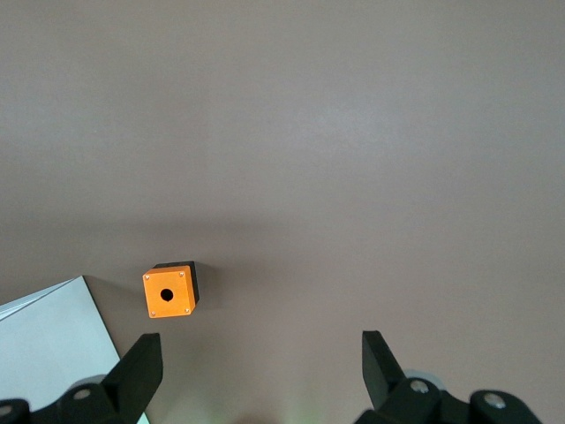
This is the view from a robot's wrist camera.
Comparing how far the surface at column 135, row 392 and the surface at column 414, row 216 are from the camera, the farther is the surface at column 414, row 216.
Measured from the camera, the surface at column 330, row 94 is 22.9 in away.
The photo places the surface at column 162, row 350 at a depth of 25.7 in.
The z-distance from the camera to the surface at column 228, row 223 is 24.2 in.
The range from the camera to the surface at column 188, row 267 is 23.3 in.
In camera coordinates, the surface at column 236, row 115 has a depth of 23.1 in.
